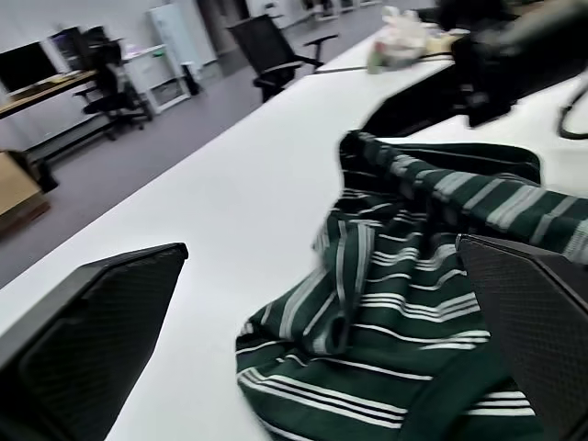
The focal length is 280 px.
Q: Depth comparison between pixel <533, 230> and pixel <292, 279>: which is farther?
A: pixel <292, 279>
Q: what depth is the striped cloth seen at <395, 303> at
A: 7.8 in
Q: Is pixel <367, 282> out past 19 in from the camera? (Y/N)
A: N
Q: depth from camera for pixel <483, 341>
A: 6.7 in
